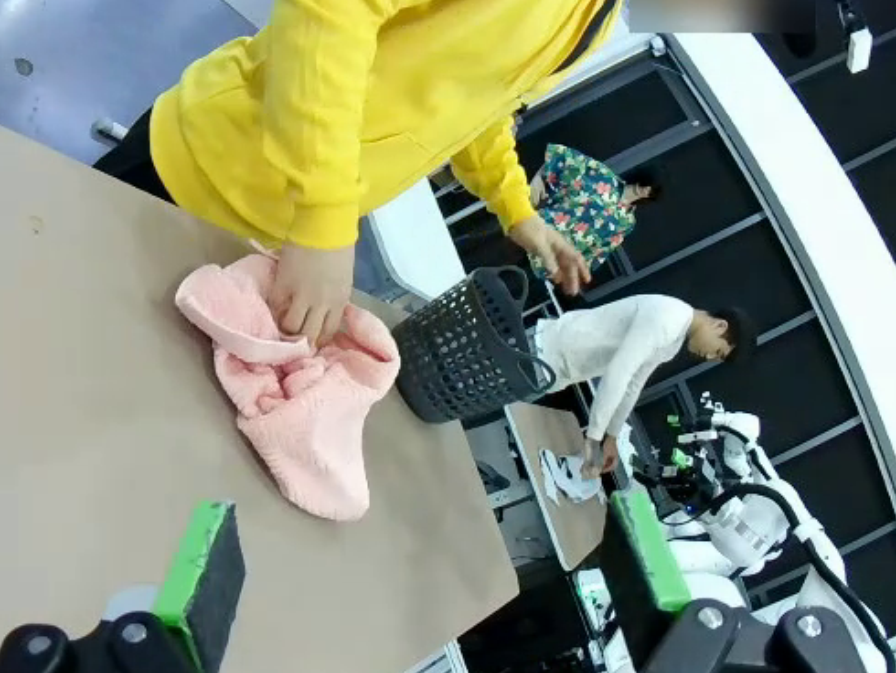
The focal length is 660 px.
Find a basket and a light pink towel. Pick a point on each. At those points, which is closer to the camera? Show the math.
Basket: at (467, 359), depth: about 105.1 cm
Light pink towel: at (304, 401), depth: about 71.1 cm
Comparison: 71.1 < 105.1
Closer: light pink towel
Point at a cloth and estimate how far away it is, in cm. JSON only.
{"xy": [397, 57], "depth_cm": 76.7}
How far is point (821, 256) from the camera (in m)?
4.125
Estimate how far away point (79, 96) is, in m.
1.969
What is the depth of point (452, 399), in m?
1.100
